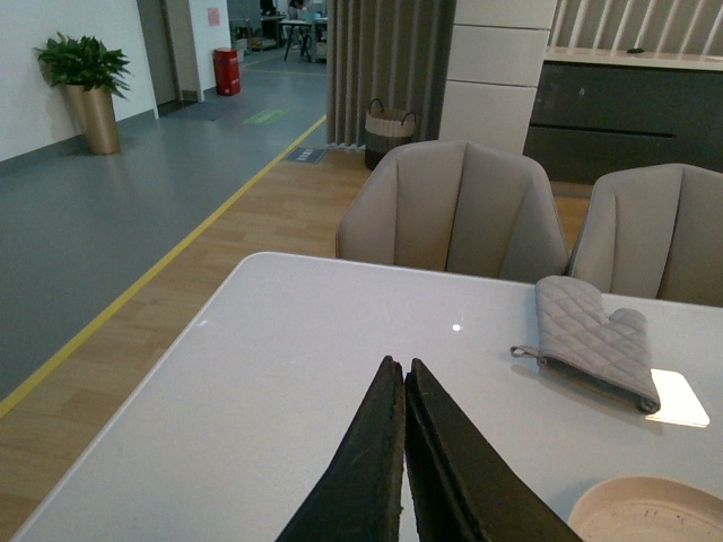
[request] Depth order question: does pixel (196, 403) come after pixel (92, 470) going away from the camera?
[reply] Yes
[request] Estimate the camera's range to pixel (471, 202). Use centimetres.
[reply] 90.2 centimetres
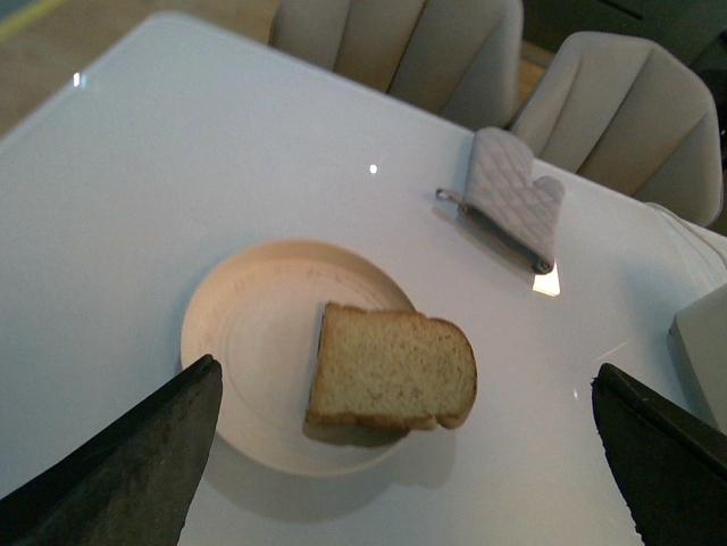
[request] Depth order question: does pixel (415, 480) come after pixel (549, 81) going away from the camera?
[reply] No
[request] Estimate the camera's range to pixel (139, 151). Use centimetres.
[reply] 50.1 centimetres
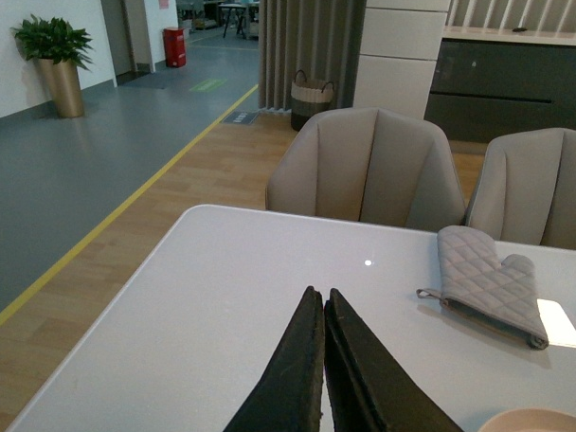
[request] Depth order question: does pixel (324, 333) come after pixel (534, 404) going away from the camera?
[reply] No
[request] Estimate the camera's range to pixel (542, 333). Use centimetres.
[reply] 49.7 centimetres
